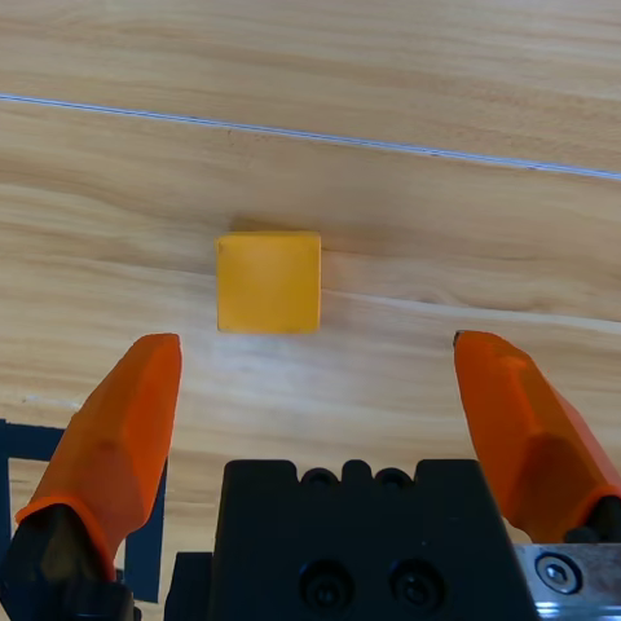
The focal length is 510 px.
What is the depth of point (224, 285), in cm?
19.7
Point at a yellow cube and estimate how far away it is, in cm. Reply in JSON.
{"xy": [268, 272], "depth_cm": 19.5}
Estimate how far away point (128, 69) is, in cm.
21.3
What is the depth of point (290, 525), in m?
0.071
